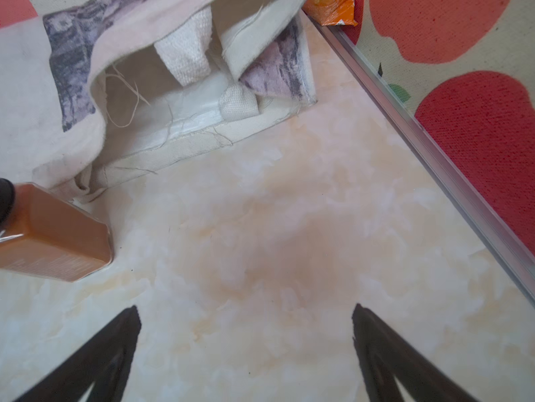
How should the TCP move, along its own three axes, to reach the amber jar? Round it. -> 0.14 m to the left, 0.01 m up, 0.05 m forward
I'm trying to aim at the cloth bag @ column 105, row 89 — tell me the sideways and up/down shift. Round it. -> 0.10 m to the left, 0.08 m up
